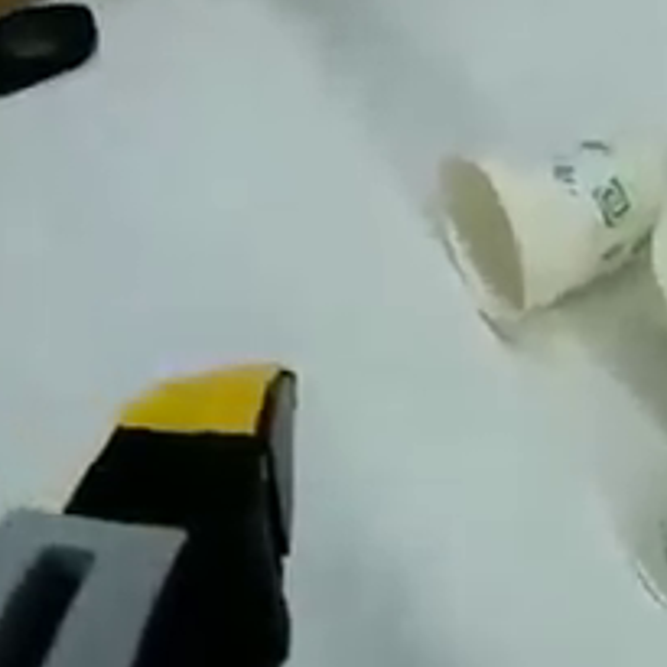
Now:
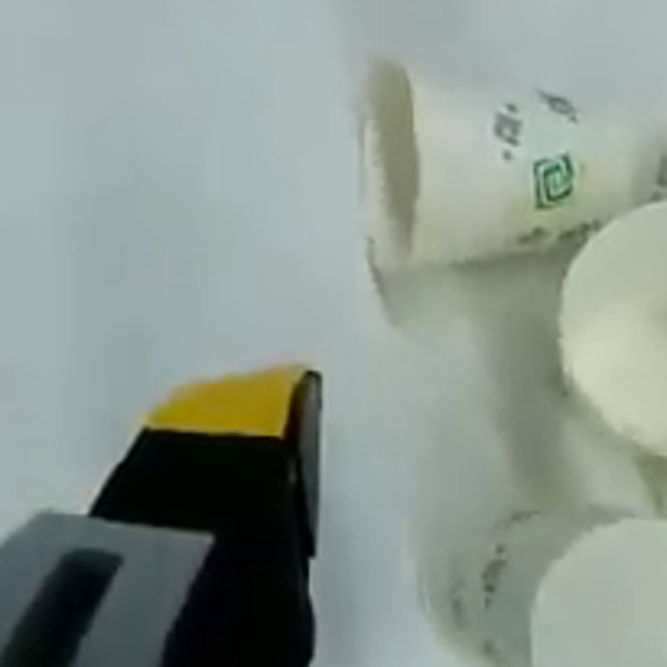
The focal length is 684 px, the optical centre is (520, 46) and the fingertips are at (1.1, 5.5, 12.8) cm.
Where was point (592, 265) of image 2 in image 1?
[666, 247]
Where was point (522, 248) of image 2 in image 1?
[609, 266]
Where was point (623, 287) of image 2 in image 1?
out of view
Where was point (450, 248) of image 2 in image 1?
[554, 284]
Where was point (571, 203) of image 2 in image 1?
[631, 215]
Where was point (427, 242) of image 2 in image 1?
[536, 287]
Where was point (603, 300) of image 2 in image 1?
out of view
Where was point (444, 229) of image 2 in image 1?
[546, 270]
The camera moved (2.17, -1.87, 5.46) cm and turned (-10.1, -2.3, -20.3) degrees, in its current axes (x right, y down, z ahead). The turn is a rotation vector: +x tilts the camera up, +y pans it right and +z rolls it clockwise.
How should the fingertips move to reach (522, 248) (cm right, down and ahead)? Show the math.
Same point in image 1: (609, 266)
Lens distortion: small
Corrected for the turn = (609, 266) rotated by (10.1, 2.3, 20.3) degrees = (574, 163)
Parallax in y = 163 − 248 = -85 px
Pixels from centre = 163 − 46 = 117 px
Depth = (focal length × move down − pixels from centre × move ahead) ÷ parallax = (684 × (-1.87) − 117 × 5.46) ÷ (-85) = (-1279.08 − 638.82) ÷ (-85) = -1917.9 ÷ (-85) = 22.6 cm
Right of the camera ≈ 0.0 cm
Down from the camera ≈ 6.9 cm
From the fingertips = (right, down, depth) − fingertips = (0.0, 6.9, 22.6) − (1.1, 5.5, 12.8) = (-1.1, 1.4, 9.8) cm
Is that point where the fingertips would close? no
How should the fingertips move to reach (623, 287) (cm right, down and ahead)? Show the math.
Same point in image 1: out of view, so can't triangulate
Estimated depth ≈ 18.2 cm
Right of the camera ≈ 2.9 cm
Down from the camera ≈ 6.8 cm
From the fingertips = (right, down, depth) − fingertips = (2.9, 6.8, 18.2) − (1.1, 5.5, 12.8) = (1.8, 1.3, 5.4) cm
Is that point where the fingertips would close? no
